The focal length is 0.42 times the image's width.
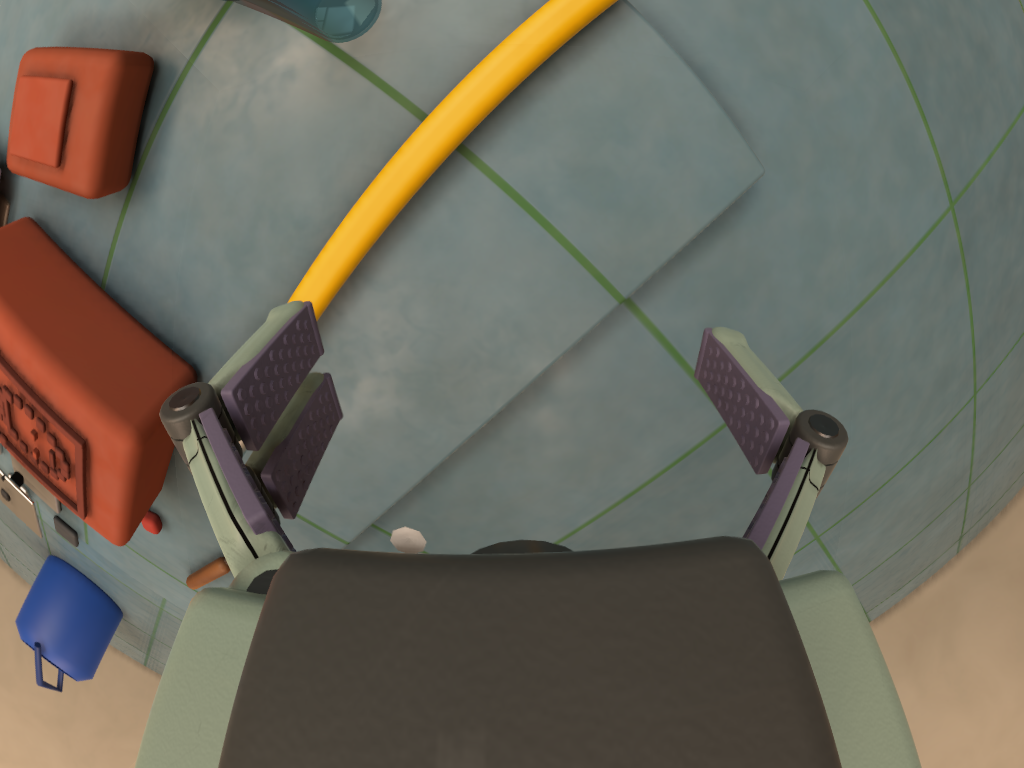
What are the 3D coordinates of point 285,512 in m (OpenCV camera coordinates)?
(-0.062, 0.035, 0.104)

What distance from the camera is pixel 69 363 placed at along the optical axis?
0.237 metres

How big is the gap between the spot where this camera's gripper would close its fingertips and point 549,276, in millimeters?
221

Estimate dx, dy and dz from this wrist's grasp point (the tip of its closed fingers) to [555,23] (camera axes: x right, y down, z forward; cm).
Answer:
(2.7, -22.2, 7.7)

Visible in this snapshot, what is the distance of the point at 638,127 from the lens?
0.274 meters

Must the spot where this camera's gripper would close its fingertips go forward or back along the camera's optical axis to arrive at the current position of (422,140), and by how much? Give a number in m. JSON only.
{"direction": "forward", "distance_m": 0.119}

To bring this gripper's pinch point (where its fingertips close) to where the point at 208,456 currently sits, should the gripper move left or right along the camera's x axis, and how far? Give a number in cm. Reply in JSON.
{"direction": "left", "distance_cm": 5.5}

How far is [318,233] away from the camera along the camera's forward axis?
309 millimetres

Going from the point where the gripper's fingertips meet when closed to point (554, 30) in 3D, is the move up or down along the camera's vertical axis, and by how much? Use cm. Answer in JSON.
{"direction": "up", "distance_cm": 21.8}

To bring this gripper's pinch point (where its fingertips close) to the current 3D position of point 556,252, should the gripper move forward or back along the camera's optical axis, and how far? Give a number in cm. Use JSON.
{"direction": "forward", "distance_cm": 19.5}

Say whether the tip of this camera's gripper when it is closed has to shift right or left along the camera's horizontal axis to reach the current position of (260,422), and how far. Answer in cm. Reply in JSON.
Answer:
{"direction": "left", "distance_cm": 6.1}

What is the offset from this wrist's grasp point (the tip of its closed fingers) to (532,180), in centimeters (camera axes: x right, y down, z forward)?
(1.5, -14.2, 16.4)

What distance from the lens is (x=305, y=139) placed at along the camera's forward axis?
26.7 cm

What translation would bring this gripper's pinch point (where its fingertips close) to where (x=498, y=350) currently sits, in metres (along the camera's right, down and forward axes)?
(-0.012, -0.020, 0.240)

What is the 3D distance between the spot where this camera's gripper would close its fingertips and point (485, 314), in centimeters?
22.8

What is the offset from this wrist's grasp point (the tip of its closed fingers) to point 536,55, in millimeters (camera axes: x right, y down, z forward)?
(15, -203, 91)

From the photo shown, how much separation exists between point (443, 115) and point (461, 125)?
0.014 metres

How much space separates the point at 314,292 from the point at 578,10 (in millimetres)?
278

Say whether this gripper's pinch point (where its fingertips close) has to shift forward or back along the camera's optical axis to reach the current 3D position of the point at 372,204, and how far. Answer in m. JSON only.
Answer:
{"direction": "forward", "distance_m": 0.141}
